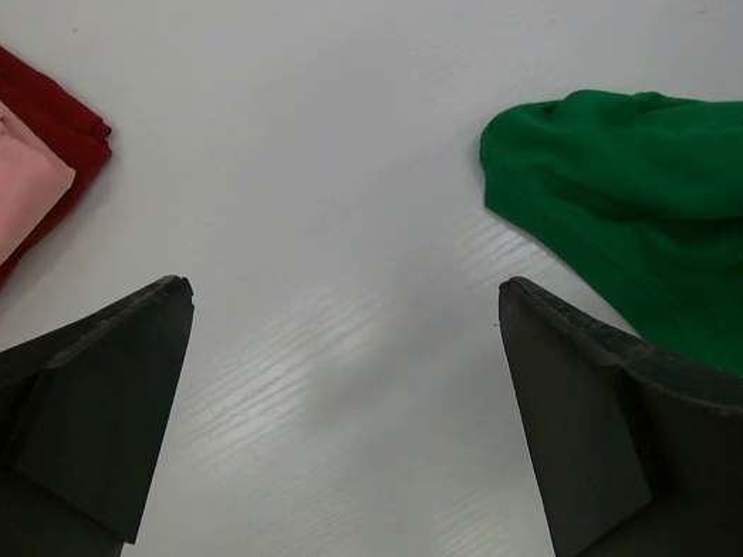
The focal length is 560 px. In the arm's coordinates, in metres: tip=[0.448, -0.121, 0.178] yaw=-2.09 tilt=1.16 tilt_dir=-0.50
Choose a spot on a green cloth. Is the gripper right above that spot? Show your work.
Green cloth: at (676, 202)
Going straight down, the gripper lands at: (371, 333)
Offset right in the image: about 0.153 m
Offset up in the image: about 0.057 m
Image right, in the arm's axes = (cos(yaw), sin(yaw)) = (cos(-2.09), sin(-2.09)) = (-0.496, -0.868)
Image up, in the arm's axes = (-sin(yaw), cos(yaw)) = (0.868, -0.496)
Move = offset right * image right + offset up * image up = 0.153 * (-0.496, -0.868) + 0.057 * (0.868, -0.496) = (-0.026, -0.161) m
New position = tip + move = (0.448, -0.121) + (-0.026, -0.161) = (0.422, -0.282) m
Length of the move = sqrt((-0.026)^2 + (-0.161)^2) = 0.163 m
Lined up (within 0.02 m)? 0.163 >= 0.02, so no
